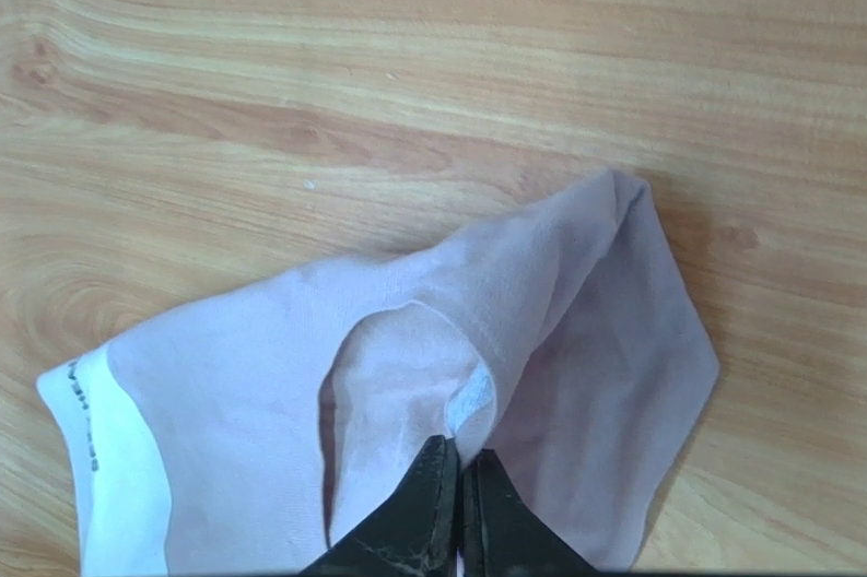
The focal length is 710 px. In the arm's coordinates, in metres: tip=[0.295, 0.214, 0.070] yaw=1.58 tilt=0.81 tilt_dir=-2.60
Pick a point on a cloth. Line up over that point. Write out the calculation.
Cloth: pixel (402, 375)
Going straight down, the gripper lands at: (547, 414)
Gap right in the image ≈ -0.054 m
Gap up in the image ≈ 0.003 m
Image right, in the arm's axes = (cos(yaw), sin(yaw)) = (cos(1.58), sin(1.58)) = (-0.009, 1.000)
Image up, in the arm's axes = (-sin(yaw), cos(yaw)) = (-1.000, -0.009)
Move = gap right * image right + gap up * image up = -0.054 * (-0.009, 1.000) + 0.003 * (-1.000, -0.009) = (-0.003, -0.054) m
Target = tip + move = (0.295, 0.214) + (-0.003, -0.054) = (0.292, 0.160) m
Length of the move = sqrt((-0.003)^2 + (-0.054)^2) = 0.054 m
Lined up before moving (within 0.02 m)? 0.054 >= 0.02, so no
